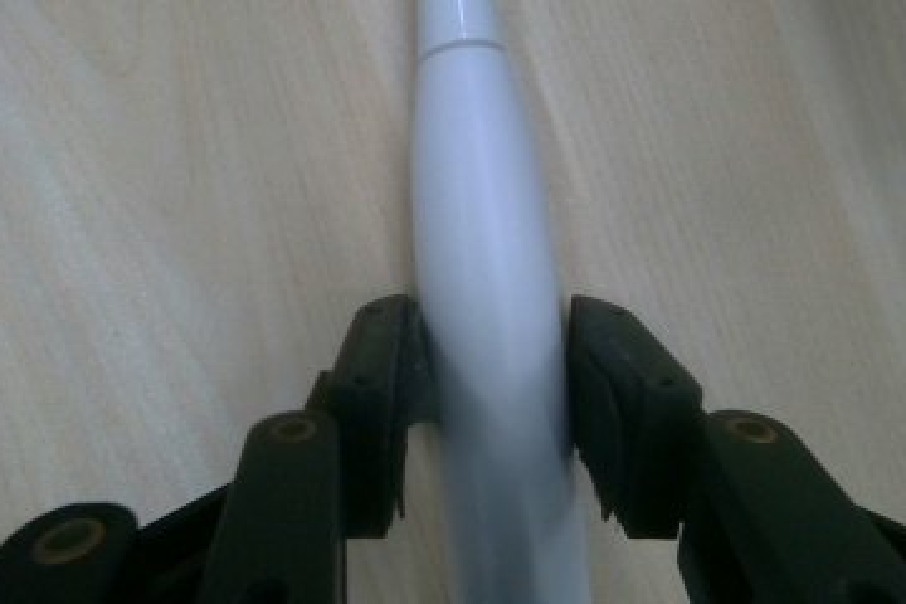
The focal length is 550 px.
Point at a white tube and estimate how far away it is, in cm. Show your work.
Pixel: (484, 247)
Edge pixels: (423, 309), (556, 296)
Span in the image = √((556 − 423)² + (309 − 296)²) = 134 px
Physical span ≈ 2.1 cm
Distance from the camera = focal length × physical span ÷ span in the image = 550 × 2.1 ÷ 134 = 8.6 cm
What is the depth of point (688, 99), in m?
0.111
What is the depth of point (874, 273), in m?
0.113
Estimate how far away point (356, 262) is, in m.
0.111
